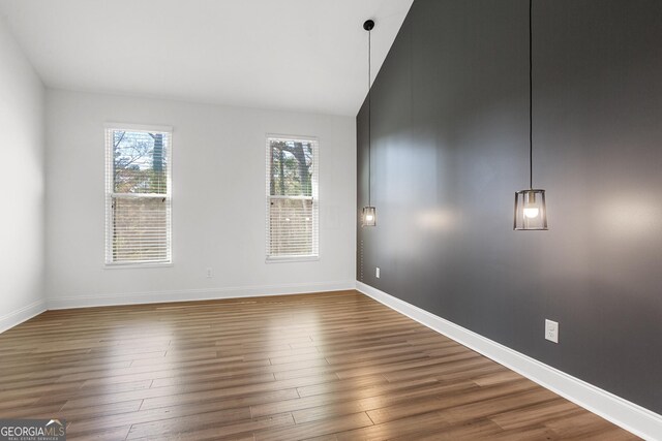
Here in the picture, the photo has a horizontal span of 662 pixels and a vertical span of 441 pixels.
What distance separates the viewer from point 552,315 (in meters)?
2.21

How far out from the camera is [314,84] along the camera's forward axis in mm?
4625

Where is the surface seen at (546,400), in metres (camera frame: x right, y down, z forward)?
(1.32, 1.10, 2.08)

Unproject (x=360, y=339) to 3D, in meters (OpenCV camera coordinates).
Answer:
(0.28, 1.11, 3.16)

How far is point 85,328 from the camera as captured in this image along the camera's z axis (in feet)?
11.3

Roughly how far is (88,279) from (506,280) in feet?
15.6

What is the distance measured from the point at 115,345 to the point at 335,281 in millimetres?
3082

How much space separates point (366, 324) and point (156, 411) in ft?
7.11

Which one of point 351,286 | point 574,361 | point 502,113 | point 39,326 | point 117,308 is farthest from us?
point 351,286

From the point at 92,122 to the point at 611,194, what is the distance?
5317mm

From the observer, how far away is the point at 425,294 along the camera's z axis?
11.7ft

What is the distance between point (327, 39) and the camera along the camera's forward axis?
3.99 m

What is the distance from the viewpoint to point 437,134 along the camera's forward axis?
3.38 metres

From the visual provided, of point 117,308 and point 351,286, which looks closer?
point 117,308

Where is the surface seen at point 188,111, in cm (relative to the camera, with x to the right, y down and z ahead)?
(-197, -152, 470)

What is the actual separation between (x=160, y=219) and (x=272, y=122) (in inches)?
82.3

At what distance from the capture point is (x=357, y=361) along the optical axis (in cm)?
264

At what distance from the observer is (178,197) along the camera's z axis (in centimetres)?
462

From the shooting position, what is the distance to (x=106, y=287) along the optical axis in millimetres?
4379

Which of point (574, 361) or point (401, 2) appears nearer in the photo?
point (574, 361)

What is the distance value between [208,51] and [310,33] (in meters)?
1.21

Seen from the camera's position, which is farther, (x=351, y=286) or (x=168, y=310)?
(x=351, y=286)

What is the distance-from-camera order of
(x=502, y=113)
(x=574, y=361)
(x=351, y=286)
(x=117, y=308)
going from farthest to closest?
(x=351, y=286)
(x=117, y=308)
(x=502, y=113)
(x=574, y=361)
